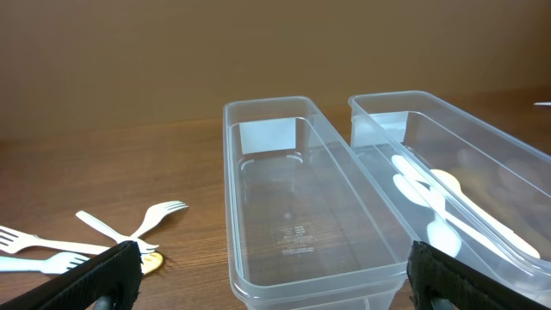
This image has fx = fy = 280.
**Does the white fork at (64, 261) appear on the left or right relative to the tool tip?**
Left.

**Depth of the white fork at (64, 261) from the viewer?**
~28.9cm.

